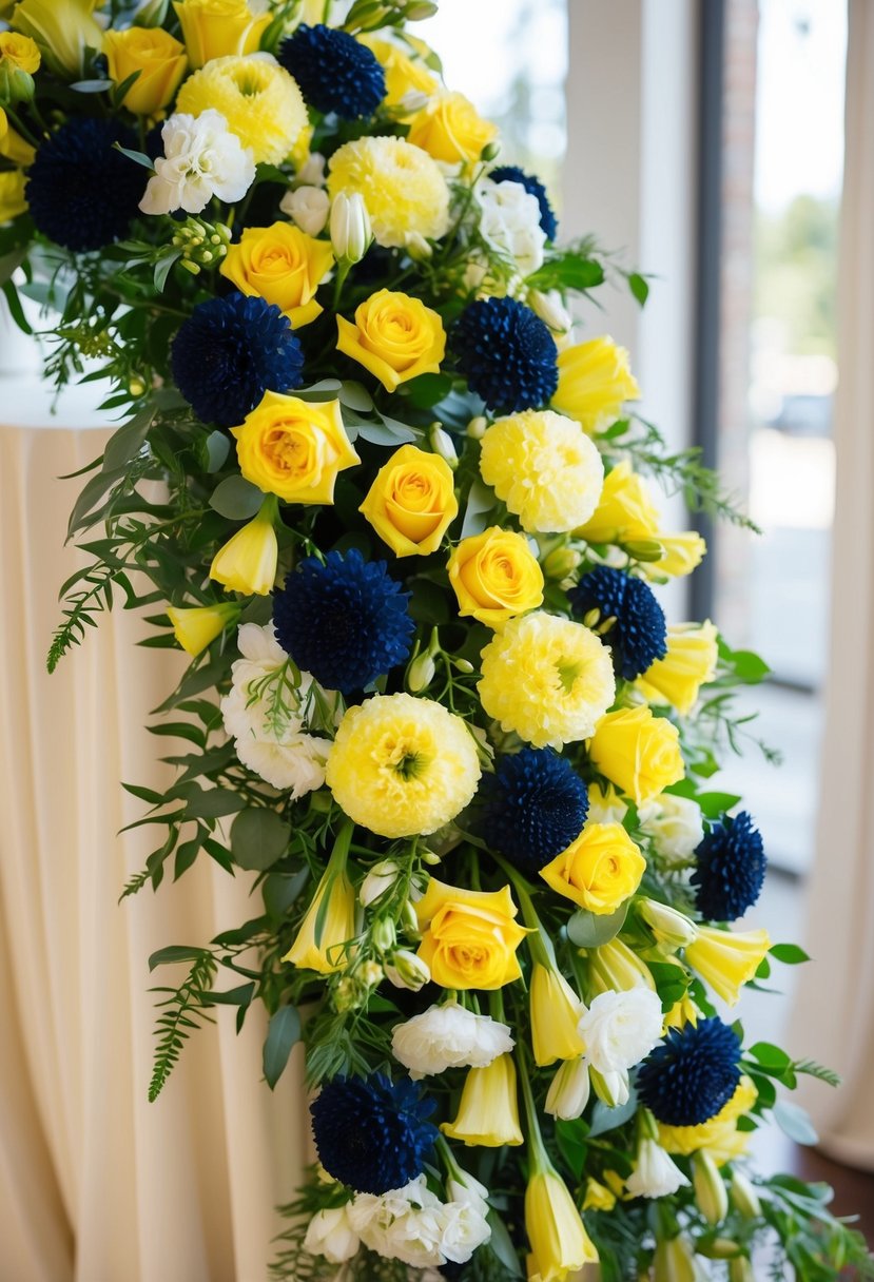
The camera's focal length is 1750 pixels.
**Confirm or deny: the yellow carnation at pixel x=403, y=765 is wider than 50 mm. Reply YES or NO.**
YES

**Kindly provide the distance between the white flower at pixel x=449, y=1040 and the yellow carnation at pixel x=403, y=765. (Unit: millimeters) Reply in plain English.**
The actual distance between the white flower at pixel x=449, y=1040 and the yellow carnation at pixel x=403, y=765 is close to 144 mm.

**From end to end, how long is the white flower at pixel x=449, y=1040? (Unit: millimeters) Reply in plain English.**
The overall length of the white flower at pixel x=449, y=1040 works out to 61 mm.

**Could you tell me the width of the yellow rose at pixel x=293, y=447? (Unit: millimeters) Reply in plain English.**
The width across the yellow rose at pixel x=293, y=447 works out to 64 mm.

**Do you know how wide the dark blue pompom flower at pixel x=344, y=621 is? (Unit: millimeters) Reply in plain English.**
The dark blue pompom flower at pixel x=344, y=621 measures 71 mm across.

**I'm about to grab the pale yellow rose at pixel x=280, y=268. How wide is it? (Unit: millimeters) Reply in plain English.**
The real width of the pale yellow rose at pixel x=280, y=268 is roughly 53 mm.

